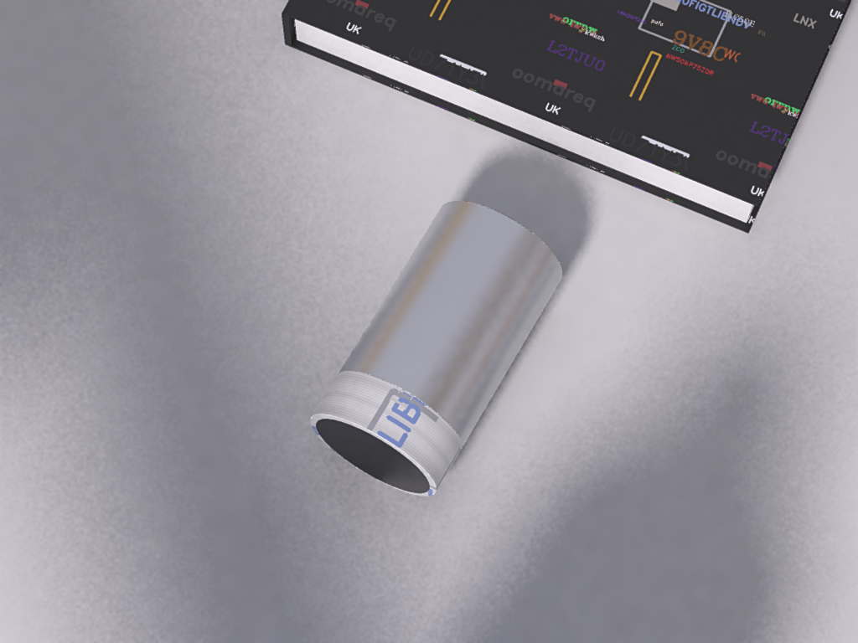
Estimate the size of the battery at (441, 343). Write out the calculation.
Physical span ≈ 6.8 cm
Endpoints: (362, 472), (516, 222)
Span in pixels = sqrt((516 - 362)^2 + (472 - 222)^2) = 294 px
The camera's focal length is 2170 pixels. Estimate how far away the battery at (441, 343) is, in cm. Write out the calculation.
Distance from the camera = focal length * physical span / span in pixels = 2170 * 6.8 / 294 = 50.2 cm
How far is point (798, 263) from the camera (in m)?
0.528
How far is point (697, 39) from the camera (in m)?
0.533
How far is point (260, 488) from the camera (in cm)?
50.6
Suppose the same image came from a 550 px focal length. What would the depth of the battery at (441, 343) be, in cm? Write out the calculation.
Distance from the camera = focal length * physical span / span in pixels = 550 * 6.8 / 294 = 12.7 cm
